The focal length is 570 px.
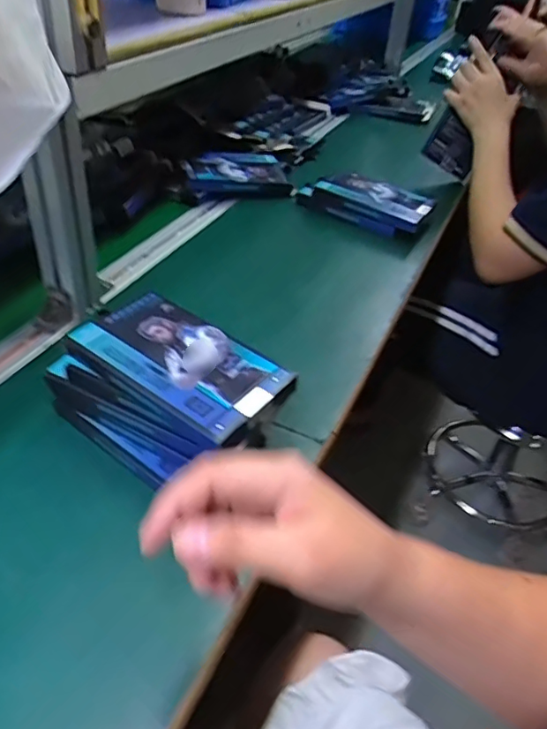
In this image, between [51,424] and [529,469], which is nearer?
[51,424]

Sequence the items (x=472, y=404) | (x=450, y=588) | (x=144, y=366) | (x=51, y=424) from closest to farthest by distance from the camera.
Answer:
(x=450, y=588), (x=144, y=366), (x=51, y=424), (x=472, y=404)

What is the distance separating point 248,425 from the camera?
421 millimetres

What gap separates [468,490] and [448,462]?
3.94 inches

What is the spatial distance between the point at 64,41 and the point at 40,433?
31.1 cm

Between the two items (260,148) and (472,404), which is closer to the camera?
(260,148)

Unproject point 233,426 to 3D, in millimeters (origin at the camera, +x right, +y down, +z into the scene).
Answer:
(-29, 45, 409)

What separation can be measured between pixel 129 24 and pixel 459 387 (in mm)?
821

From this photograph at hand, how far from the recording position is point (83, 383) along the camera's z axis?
0.463 m

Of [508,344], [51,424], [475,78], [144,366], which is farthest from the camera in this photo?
[508,344]

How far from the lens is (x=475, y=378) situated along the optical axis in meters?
1.051

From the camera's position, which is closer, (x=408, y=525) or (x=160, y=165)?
(x=160, y=165)

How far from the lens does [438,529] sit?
52.91 inches

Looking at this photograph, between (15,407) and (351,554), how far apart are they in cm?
36.9

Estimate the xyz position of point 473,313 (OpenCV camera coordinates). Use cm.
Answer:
(35.7, -9.1, 102.0)

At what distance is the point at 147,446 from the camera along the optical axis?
0.461m

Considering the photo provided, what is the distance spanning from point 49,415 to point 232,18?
2.020ft

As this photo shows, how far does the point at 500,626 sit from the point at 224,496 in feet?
0.559

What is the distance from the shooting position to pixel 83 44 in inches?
17.10

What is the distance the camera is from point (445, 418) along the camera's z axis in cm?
139.9

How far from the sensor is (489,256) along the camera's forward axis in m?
0.887

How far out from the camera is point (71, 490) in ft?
1.472

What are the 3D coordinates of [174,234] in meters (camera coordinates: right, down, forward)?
(-0.138, -0.181, 0.795)
